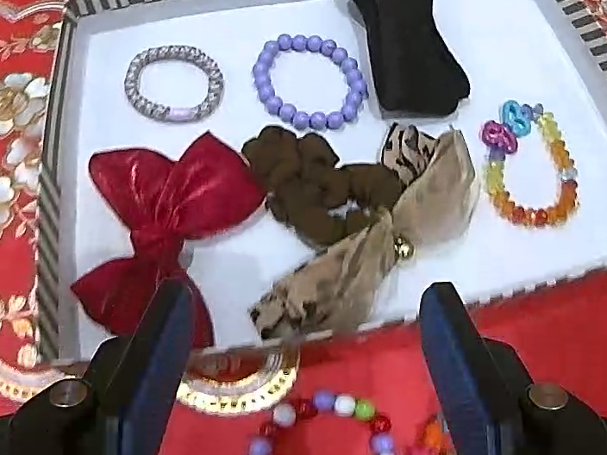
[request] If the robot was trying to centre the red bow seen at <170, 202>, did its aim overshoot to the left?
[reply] no
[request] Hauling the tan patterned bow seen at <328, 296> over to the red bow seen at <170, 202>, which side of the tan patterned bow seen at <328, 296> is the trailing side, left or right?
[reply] right
